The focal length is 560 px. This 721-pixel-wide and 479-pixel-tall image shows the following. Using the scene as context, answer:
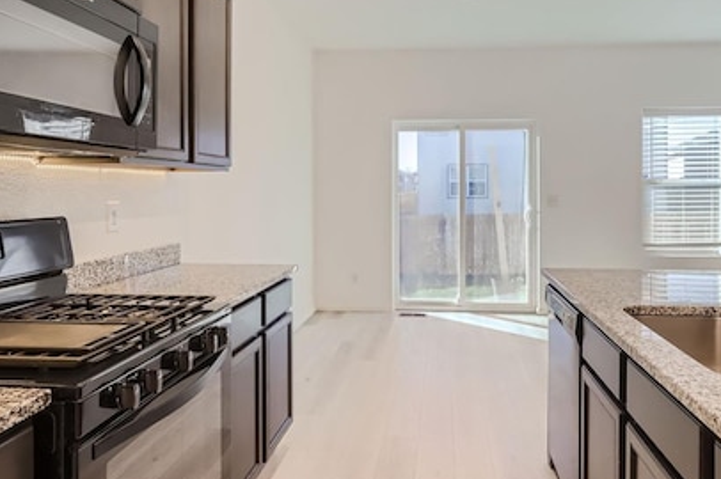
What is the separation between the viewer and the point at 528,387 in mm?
3746

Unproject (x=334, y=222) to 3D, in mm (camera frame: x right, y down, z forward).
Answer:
(-261, -193, 6006)

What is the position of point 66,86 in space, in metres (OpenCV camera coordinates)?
(-0.74, -0.39, 1.44)

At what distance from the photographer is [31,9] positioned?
129 centimetres

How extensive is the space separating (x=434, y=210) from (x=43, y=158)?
442 centimetres

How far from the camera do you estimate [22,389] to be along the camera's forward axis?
113 cm

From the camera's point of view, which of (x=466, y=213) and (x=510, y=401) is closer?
(x=510, y=401)

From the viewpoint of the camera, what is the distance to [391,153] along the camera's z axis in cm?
585

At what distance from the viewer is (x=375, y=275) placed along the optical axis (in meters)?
6.02

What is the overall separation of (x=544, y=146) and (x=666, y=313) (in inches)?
158

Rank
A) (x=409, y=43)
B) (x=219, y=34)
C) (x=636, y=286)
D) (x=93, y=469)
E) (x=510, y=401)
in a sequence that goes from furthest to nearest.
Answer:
(x=409, y=43), (x=510, y=401), (x=219, y=34), (x=636, y=286), (x=93, y=469)

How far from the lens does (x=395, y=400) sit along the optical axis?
358 cm

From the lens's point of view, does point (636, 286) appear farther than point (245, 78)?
No

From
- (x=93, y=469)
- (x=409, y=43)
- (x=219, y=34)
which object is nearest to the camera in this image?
(x=93, y=469)

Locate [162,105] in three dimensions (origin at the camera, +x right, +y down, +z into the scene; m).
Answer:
(-0.75, -0.51, 2.14)

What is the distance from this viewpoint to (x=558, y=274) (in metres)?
2.58

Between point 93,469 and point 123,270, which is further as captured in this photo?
point 123,270

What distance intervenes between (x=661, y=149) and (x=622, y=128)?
1.51 ft

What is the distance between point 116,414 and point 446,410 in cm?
246

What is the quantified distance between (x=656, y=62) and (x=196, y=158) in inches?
193

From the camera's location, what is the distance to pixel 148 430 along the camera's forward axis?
1413 millimetres

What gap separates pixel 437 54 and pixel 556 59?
1223 millimetres

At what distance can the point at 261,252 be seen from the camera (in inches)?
164
